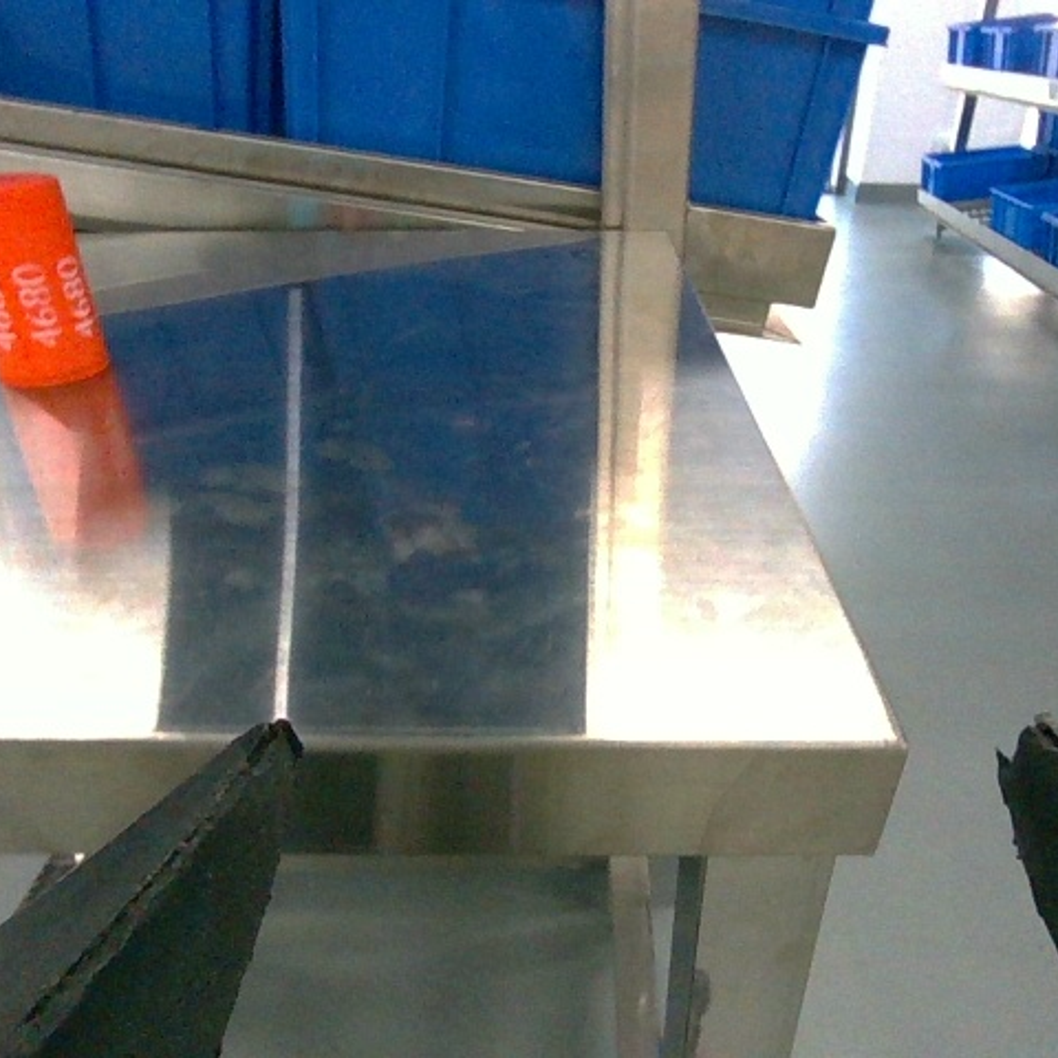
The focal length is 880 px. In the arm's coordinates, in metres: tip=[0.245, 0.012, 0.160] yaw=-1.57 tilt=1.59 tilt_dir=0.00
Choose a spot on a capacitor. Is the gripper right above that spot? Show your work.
Capacitor: pixel (25, 278)
Spot straight below the gripper: below the image
Offset right in the image ≈ -0.241 m
Offset up in the image ≈ 0.294 m
Image right, in the arm's axes = (cos(yaw), sin(yaw)) = (cos(-1.57), sin(-1.57)) = (0.001, -1.000)
Image up, in the arm's axes = (-sin(yaw), cos(yaw)) = (1.000, 0.001)
Move = offset right × image right + offset up × image up = -0.241 × (0.001, -1.000) + 0.294 × (1.000, 0.001) = (0.294, 0.241) m
Goal = tip + move = (0.245, 0.012) + (0.294, 0.241) = (0.539, 0.253) m
Length of the move = √(0.294² + 0.241²) = 0.380 m
Lined up (within 0.02 m)? 0.380 ≥ 0.02, so no
